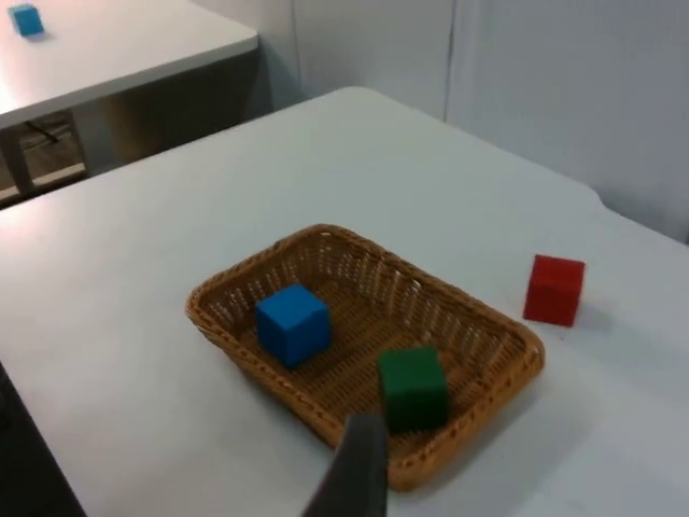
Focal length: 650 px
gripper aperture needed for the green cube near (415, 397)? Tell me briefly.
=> Around 5.2 centimetres across.
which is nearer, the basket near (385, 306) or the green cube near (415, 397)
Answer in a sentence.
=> I'd say the green cube.
